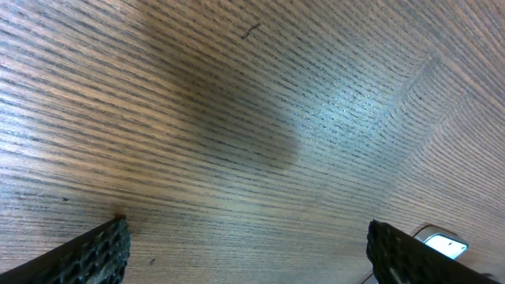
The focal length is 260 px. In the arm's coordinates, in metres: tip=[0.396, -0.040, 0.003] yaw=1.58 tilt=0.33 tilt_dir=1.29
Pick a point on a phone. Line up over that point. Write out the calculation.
Phone: at (437, 237)
Going straight down, the gripper lands at: (237, 200)
Offset right in the picture ≈ 0.147 m
Offset up in the picture ≈ -0.076 m
Picture right, in the arm's axes = (cos(yaw), sin(yaw)) = (cos(1.58), sin(1.58)) = (-0.009, 1.000)
Picture up, in the arm's axes = (-sin(yaw), cos(yaw)) = (-1.000, -0.009)
Move = offset right × picture right + offset up × picture up = 0.147 × (-0.009, 1.000) + (-0.076) × (-1.000, -0.009) = (0.075, 0.148) m
New position = tip + move = (0.396, -0.040) + (0.075, 0.148) = (0.471, 0.108) m
Length of the move = √(0.075² + 0.148²) = 0.166 m
Lined up before moving (within 0.02 m)? 0.166 ≥ 0.02, so no
